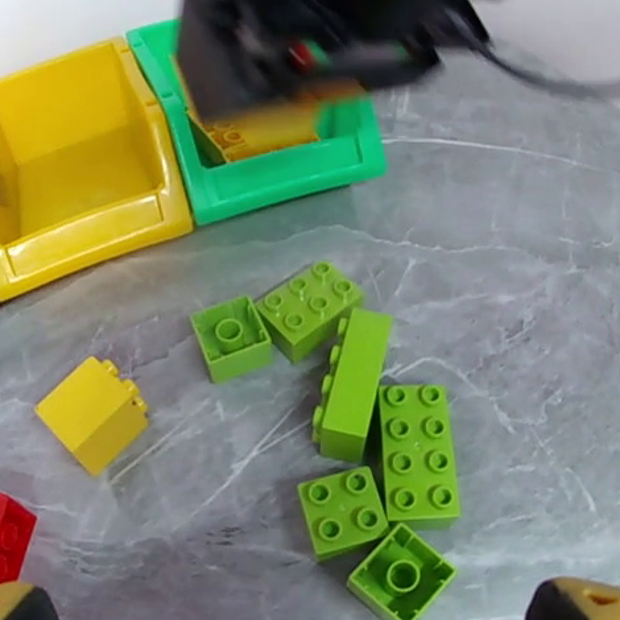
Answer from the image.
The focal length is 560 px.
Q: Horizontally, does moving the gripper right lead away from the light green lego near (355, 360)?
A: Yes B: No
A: B
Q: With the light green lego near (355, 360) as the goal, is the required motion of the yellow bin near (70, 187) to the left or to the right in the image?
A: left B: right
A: B
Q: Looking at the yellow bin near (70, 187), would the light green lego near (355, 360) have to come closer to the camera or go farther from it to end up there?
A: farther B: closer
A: A
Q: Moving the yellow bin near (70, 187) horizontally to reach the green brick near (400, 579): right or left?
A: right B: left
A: A
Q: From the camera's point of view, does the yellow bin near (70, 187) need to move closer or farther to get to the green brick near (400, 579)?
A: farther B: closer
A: B
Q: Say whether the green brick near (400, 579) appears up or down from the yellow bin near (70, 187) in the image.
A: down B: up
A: A
